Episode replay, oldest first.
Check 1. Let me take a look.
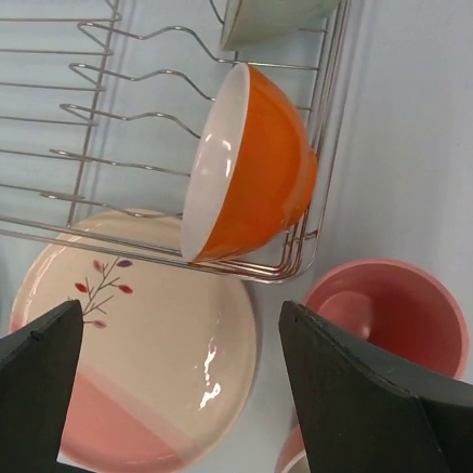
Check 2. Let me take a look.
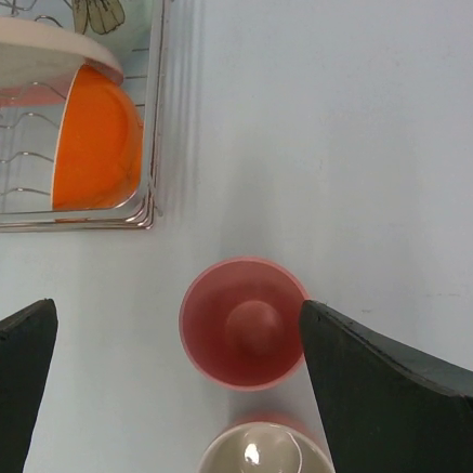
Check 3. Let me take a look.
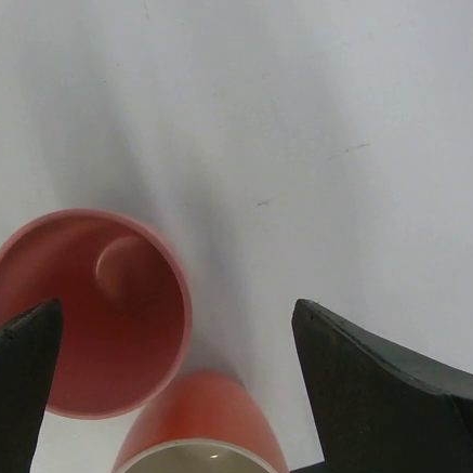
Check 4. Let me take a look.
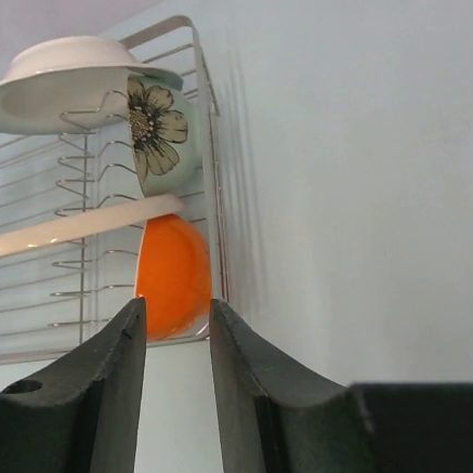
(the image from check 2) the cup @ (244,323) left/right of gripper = right
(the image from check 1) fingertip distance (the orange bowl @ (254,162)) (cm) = 9
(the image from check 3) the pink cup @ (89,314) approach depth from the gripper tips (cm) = 5
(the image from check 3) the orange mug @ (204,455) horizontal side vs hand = right
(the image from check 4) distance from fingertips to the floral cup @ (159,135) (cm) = 23
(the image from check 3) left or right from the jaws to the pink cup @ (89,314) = left
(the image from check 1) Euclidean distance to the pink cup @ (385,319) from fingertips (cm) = 19
